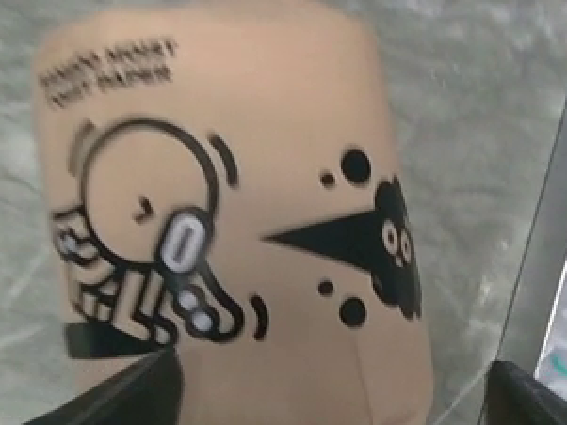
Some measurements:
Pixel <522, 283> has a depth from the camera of 0.28 meters.
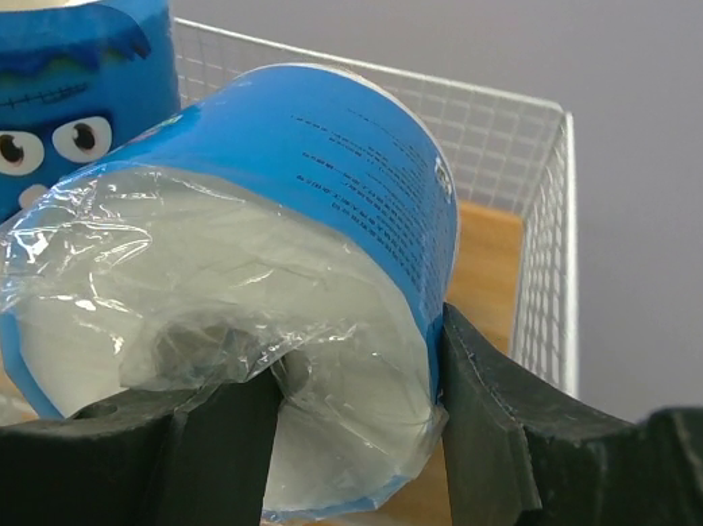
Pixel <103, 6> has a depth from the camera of 0.19 meters.
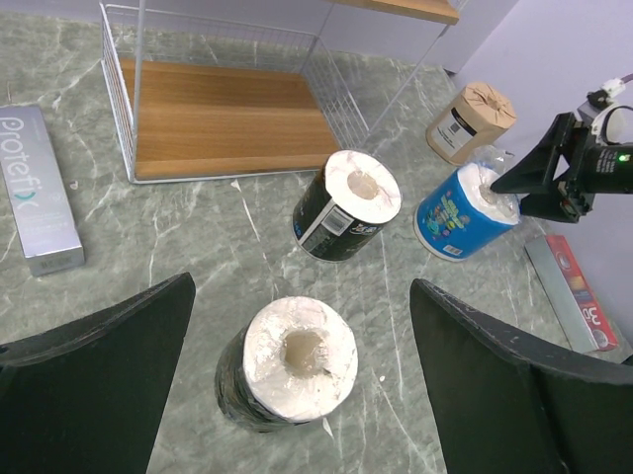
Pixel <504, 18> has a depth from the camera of 0.81 meters.
